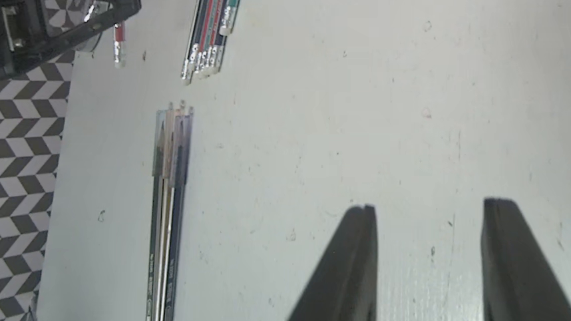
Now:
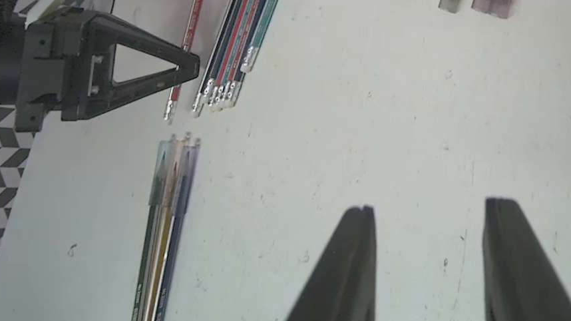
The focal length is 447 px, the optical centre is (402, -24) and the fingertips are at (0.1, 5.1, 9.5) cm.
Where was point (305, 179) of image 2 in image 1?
[287, 150]
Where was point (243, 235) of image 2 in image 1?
[235, 209]
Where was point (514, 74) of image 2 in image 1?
[503, 22]
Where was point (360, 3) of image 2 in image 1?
out of view
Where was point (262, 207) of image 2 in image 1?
[250, 180]
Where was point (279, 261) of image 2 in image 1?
[269, 238]
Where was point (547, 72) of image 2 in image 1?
[544, 16]
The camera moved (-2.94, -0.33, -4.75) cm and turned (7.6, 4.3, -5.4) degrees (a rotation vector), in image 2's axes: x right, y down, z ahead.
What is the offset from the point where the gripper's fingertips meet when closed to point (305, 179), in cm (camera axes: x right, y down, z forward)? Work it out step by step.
Same point in image 1: (287, 150)
Lens distortion: small
With the camera's turn undone = (287, 150) rotated by (-7.6, -4.3, 5.4) degrees = (221, 213)
Disparity in x = 221 - 305 = -84 px
Pixels from centre = 221 - 402 = -181 px
Depth = (focal length × move right - pixels from centre × move ahead) / disparity = (447 × (-2.94) - (-181) × (-4.75)) / (-84) = (-1314.18 - 859.75) / (-84) = -2173.93 / (-84) = 25.9 cm
Right of the camera ≈ -5.7 cm
Down from the camera ≈ 11.0 cm
Offset = (right, down, depth) - fingertips = (-5.7, 11.0, 25.9) - (0.1, 5.1, 9.5) = (-5.8, 5.9, 16.4) cm
If I closed now, would that point be between the fingertips? no
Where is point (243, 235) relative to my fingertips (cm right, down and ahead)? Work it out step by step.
Same point in image 1: (235, 209)
Lens distortion: small
With the camera's turn undone = (235, 209) rotated by (-7.6, -4.3, 5.4) degrees = (152, 280)
Disparity in x = 152 - 243 = -91 px
Pixels from centre = 152 - 402 = -250 px
Depth = (focal length × move right - pixels from centre × move ahead) / disparity = (447 × (-2.94) - (-250) × (-4.75)) / (-91) = (-1314.18 - 1187.5) / (-91) = -2501.68 / (-91) = 27.5 cm
Right of the camera ≈ -9.9 cm
Down from the camera ≈ 14.9 cm
Offset = (right, down, depth) - fingertips = (-9.9, 14.9, 27.5) - (0.1, 5.1, 9.5) = (-10.0, 9.8, 18.0) cm
If I closed now, would that point be between the fingertips? no
